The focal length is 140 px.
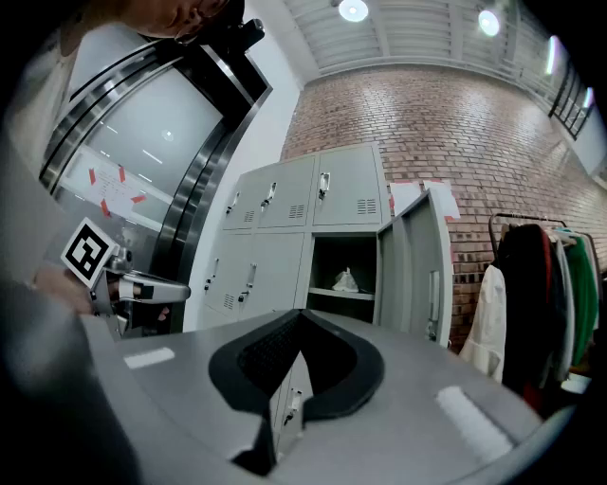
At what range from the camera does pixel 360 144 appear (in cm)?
60.7

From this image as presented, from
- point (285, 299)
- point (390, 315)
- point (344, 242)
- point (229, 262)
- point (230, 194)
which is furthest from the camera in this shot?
point (230, 194)

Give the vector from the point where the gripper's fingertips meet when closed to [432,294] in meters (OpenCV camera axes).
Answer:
(0.241, 0.045, 0.093)

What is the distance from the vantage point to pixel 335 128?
1.312m

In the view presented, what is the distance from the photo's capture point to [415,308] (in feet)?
0.778

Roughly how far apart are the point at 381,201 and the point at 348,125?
135.1 cm

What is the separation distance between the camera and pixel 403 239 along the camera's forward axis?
12.09 inches

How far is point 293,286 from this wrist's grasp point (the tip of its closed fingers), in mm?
428

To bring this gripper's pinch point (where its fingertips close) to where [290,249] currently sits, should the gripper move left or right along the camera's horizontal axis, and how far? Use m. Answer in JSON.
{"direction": "left", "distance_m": 0.043}

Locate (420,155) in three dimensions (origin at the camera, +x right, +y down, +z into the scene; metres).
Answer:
(0.955, -0.691, 0.871)

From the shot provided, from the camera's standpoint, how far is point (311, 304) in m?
0.554

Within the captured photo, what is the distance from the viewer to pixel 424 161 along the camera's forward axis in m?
0.848

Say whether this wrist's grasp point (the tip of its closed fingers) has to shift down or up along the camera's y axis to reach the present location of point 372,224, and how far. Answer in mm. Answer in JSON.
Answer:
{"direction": "up", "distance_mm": 108}

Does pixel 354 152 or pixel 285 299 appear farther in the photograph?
pixel 354 152

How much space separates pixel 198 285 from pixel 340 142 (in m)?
1.625

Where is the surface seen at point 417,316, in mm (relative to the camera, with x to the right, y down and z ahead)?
(232, 155, 224)

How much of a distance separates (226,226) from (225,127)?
0.939 metres

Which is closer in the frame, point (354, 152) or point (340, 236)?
point (340, 236)

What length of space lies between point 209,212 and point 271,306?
655 mm

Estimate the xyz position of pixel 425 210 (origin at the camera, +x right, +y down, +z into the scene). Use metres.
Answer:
(0.257, -0.063, 0.245)

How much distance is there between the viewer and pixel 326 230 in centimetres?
53.8

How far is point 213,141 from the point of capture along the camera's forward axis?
896 millimetres

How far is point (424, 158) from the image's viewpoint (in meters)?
0.853

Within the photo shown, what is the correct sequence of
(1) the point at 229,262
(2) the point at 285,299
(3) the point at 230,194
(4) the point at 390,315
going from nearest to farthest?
(4) the point at 390,315 → (2) the point at 285,299 → (1) the point at 229,262 → (3) the point at 230,194

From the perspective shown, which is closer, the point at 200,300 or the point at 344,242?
the point at 344,242

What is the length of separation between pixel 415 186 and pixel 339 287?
94.3 centimetres

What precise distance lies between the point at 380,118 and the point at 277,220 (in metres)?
1.601
